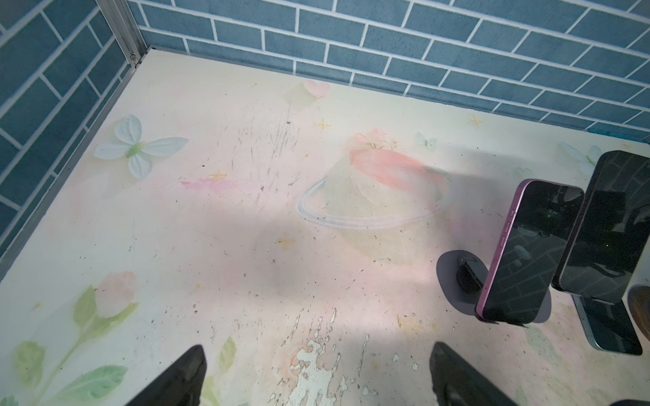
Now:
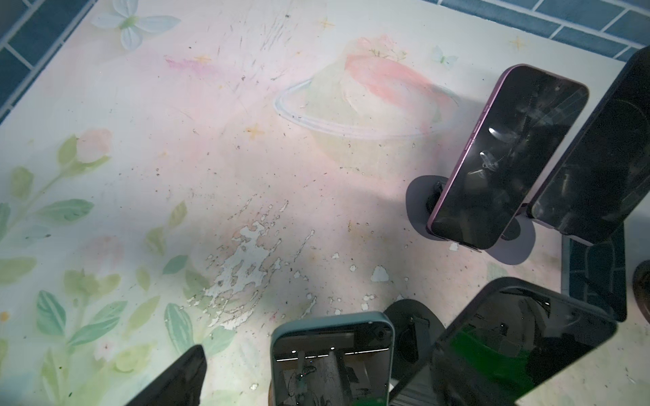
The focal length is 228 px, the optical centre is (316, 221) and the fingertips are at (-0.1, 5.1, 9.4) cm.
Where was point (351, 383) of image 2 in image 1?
out of view
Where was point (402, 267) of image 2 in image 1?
[456, 351]
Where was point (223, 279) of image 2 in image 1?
out of view
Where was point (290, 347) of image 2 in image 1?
out of view
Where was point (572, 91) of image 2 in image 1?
[572, 192]
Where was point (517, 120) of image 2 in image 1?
[538, 219]
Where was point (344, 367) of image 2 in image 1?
out of view
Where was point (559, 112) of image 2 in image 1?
[566, 208]
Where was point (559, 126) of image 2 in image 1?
[568, 217]
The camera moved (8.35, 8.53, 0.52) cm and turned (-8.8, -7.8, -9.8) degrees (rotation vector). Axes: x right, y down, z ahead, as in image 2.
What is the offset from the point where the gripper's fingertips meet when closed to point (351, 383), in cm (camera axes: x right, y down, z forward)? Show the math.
Match in image 1: out of view, so can't triangulate
Estimated depth ≈ 14.6 cm
Right of the camera ≈ 2.3 cm
Down from the camera ≈ 9.7 cm
From the fingertips = (right, down, depth) - fingertips = (2.3, 9.7, 14.6) - (-0.1, 5.1, 9.4) = (2.4, 4.6, 5.2) cm
Is that point where the fingertips would close? no
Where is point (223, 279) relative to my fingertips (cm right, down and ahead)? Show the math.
Match in image 1: out of view, so can't triangulate
Estimated depth ≈ 24.9 cm
Right of the camera ≈ -10.1 cm
Down from the camera ≈ 5.9 cm
From the fingertips = (right, down, depth) - fingertips = (-10.1, 5.9, 24.9) - (-0.1, 5.1, 9.4) = (-10.0, 0.8, 15.5) cm
Is that point where the fingertips would close? no
